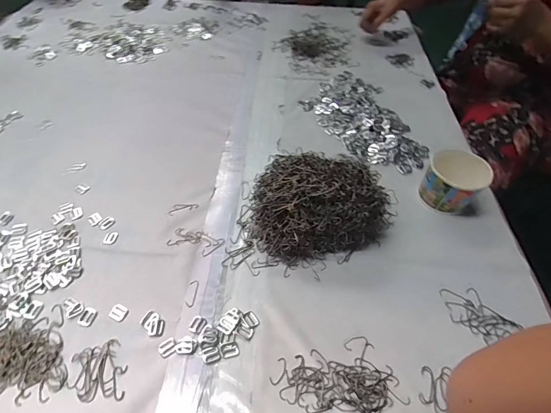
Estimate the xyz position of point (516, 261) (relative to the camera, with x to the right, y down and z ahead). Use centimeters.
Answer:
(35.9, 8.3, 53.6)

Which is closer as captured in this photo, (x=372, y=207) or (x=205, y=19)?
(x=372, y=207)

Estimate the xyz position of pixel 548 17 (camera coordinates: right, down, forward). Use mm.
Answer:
(479, -334, 633)

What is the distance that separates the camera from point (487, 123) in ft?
2.858

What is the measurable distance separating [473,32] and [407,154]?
470mm

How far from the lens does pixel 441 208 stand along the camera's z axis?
58.4 cm

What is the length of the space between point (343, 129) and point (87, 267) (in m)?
0.539

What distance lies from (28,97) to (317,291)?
2.487 feet

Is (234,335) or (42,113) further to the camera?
(42,113)

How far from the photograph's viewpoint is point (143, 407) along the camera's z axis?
0.379 metres

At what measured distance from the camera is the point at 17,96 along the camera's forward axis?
0.721 m

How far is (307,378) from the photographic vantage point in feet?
1.351

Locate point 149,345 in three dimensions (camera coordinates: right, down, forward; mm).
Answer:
(-163, 179, 421)

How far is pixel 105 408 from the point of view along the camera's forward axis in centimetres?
37.2

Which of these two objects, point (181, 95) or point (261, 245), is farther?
point (181, 95)

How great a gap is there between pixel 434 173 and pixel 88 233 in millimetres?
558

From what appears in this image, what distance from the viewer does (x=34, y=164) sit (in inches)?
23.76

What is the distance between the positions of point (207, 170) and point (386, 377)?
0.428 meters

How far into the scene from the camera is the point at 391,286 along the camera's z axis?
502 millimetres

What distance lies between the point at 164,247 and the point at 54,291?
16.2 cm

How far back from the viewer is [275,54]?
0.890 m

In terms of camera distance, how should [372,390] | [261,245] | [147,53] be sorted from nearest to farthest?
[372,390] < [261,245] < [147,53]

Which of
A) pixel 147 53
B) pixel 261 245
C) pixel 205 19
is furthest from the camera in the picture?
pixel 205 19
